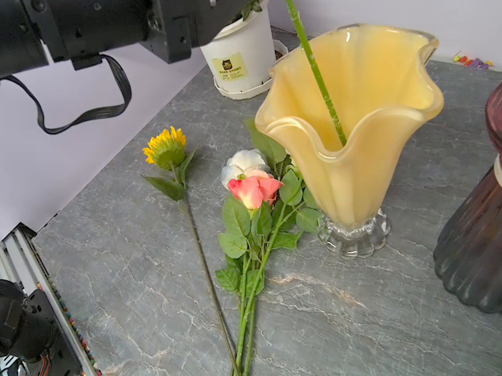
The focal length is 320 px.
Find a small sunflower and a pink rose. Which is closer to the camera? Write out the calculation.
Small sunflower: at (165, 150), depth: about 58.5 cm
Pink rose: at (253, 189), depth: about 45.0 cm
Comparison: 45.0 < 58.5
Closer to the camera: pink rose
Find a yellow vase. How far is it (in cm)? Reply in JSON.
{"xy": [385, 93], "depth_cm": 27.6}
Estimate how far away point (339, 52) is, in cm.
28.8
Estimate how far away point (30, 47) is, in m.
0.136
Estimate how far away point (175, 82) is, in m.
0.788
